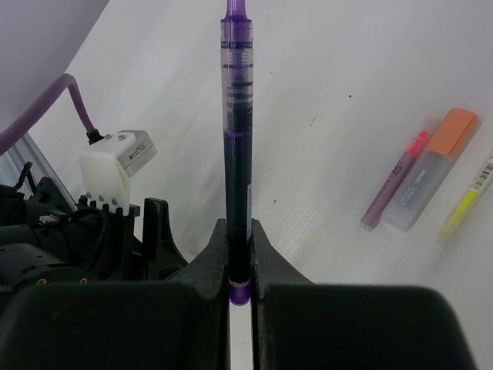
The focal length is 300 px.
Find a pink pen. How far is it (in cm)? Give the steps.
Position in the image: (394, 182)
Edge pixels: (365, 228), (426, 130)
Size in pixels = sqrt((426 - 365)**2 + (228 - 130)**2) = 115 px
Physical size ~ 10.6 cm
Depth = focal length * physical size / size in pixels = 300 * 10.6 / 115 = 27.7 cm
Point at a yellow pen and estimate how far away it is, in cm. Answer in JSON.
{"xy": [466, 202], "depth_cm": 24.7}
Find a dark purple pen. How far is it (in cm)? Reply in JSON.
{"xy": [236, 116], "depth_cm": 9.1}
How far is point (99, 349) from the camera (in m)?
0.030
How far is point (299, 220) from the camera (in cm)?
31.3
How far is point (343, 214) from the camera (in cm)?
29.5
